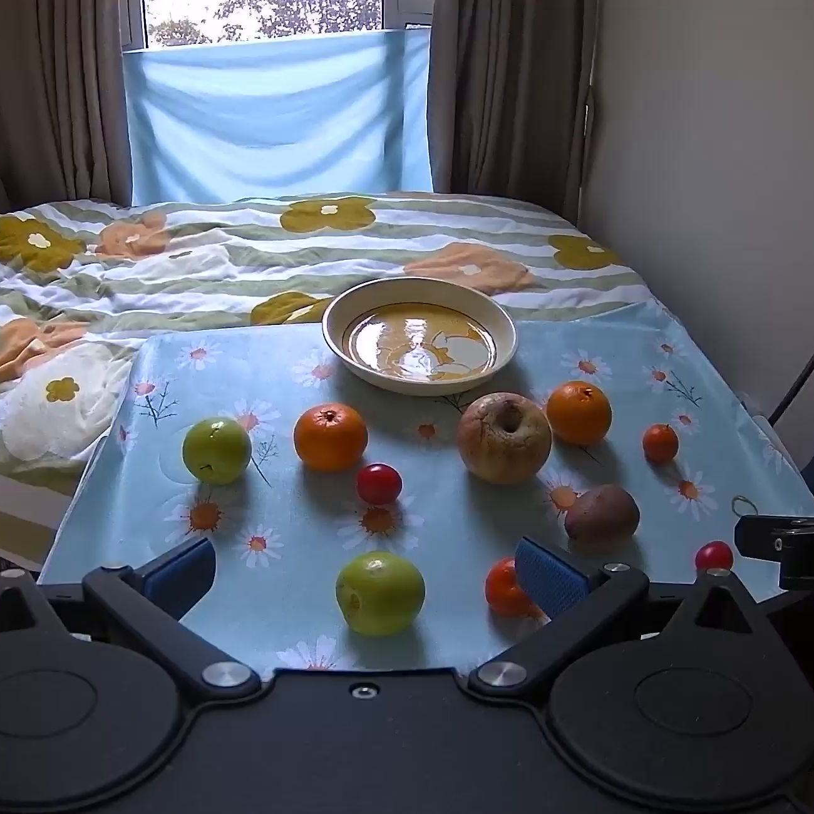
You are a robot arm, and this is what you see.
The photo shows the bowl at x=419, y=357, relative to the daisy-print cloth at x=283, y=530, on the right.
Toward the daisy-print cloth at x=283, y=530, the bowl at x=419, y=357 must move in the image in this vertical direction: down.
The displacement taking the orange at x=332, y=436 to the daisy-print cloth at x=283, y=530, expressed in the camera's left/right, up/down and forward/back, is 3.5 cm to the left, 6.8 cm down and 1.3 cm back.
